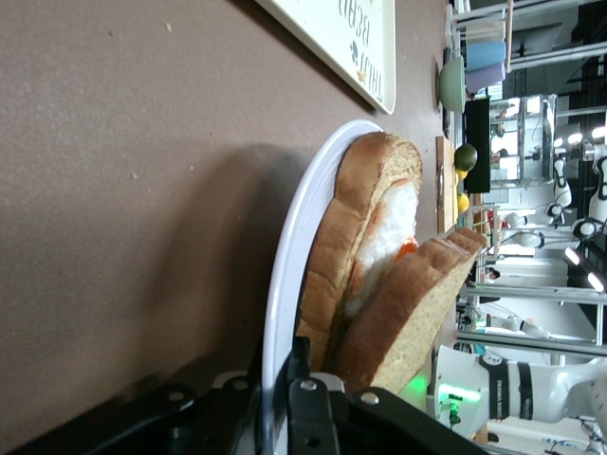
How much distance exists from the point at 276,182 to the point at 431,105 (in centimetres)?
71.0

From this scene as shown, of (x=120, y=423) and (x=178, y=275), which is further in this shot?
(x=178, y=275)

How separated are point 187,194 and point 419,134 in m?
0.588

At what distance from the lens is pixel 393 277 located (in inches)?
6.68

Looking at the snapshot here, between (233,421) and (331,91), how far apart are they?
24.2 centimetres

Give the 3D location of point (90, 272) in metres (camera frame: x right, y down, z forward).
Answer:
(-0.063, 0.012, 0.106)

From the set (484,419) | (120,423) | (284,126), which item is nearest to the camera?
(120,423)

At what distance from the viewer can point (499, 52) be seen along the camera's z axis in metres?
1.083

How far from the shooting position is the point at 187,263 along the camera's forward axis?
140 millimetres

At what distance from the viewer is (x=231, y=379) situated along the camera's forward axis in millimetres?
122

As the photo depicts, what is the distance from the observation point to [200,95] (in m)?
0.148

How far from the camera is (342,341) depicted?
173mm

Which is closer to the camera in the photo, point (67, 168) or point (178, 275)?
point (67, 168)

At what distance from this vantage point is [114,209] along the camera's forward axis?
0.370ft

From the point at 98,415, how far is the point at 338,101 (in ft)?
0.833

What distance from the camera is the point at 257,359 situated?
136 millimetres

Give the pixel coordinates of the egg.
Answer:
(388, 236)

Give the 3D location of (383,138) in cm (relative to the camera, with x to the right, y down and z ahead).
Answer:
(3.7, -4.5, 17.7)
